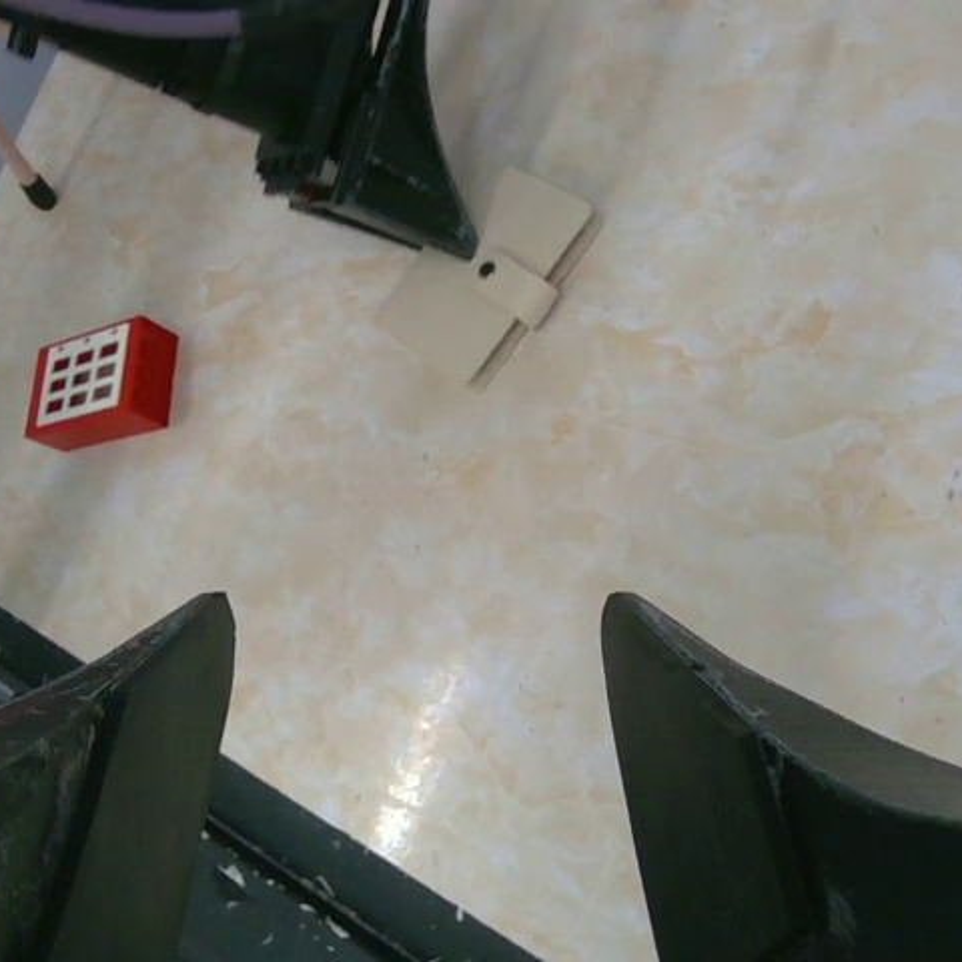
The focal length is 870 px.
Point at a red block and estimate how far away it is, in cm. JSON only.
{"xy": [105, 369], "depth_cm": 52.5}
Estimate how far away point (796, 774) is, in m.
0.074
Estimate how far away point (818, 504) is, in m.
0.335
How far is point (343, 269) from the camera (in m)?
0.497
